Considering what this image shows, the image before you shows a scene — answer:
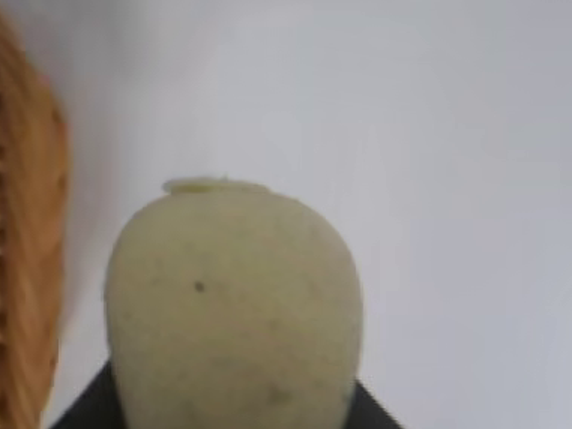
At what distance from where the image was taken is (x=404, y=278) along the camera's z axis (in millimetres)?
267

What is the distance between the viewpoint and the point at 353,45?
25.8 cm

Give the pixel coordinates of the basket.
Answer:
[15,209]

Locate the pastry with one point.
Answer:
[233, 344]

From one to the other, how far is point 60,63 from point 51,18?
0.66 inches

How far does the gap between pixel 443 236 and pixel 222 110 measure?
0.284 feet

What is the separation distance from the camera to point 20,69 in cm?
19.7

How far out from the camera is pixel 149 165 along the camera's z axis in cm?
27.7

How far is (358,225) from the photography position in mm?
268

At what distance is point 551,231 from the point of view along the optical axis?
0.26 m

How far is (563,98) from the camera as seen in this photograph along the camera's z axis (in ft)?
0.82

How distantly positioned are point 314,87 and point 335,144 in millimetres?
21

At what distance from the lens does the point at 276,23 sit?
26.1 cm

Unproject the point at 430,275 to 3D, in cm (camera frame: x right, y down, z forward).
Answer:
(4.8, 2.0, 26.5)

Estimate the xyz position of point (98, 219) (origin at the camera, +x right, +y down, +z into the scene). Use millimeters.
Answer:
(-70, 2, 283)

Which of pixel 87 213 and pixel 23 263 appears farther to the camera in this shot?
pixel 87 213

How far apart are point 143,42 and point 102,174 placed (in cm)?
5.1
